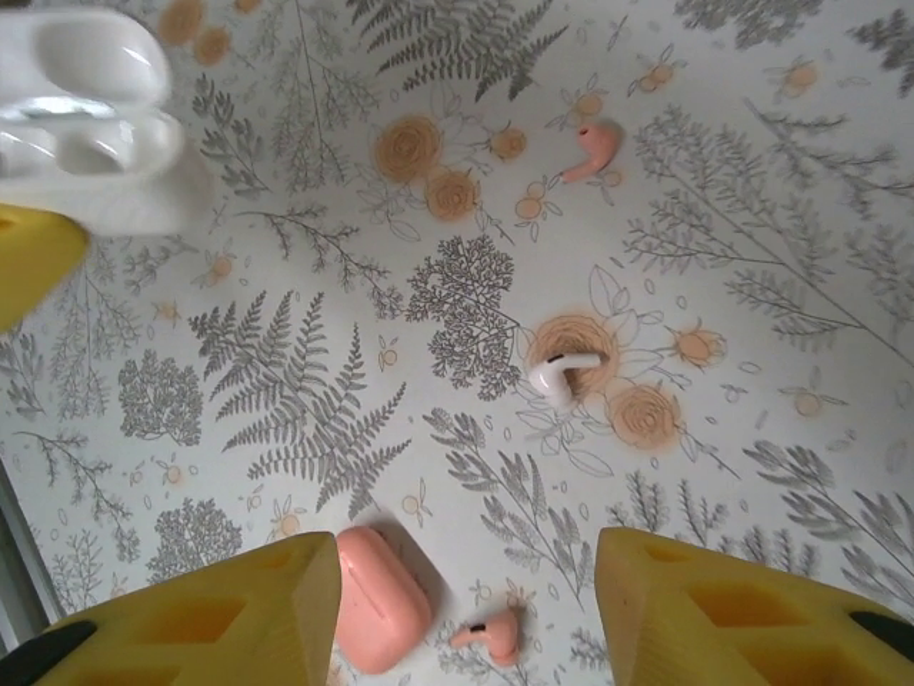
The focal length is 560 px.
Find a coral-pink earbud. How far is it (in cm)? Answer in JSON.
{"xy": [597, 139], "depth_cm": 26.2}
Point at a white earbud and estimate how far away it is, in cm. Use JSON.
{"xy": [547, 378], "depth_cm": 24.8}
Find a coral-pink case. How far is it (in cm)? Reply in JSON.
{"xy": [386, 610], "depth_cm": 24.1}
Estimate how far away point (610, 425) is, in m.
0.248
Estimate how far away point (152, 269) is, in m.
0.347
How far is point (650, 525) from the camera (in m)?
0.235
